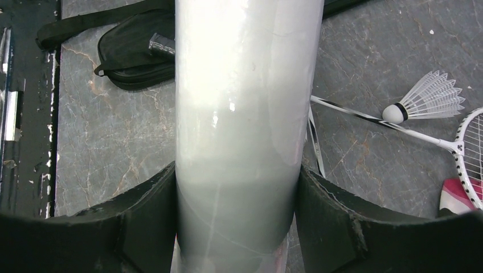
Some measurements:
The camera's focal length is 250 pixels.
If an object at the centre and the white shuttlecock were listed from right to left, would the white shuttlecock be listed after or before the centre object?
Before
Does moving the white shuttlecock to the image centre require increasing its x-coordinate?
No
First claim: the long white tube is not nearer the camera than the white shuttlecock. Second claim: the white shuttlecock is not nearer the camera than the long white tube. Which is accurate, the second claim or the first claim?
The second claim
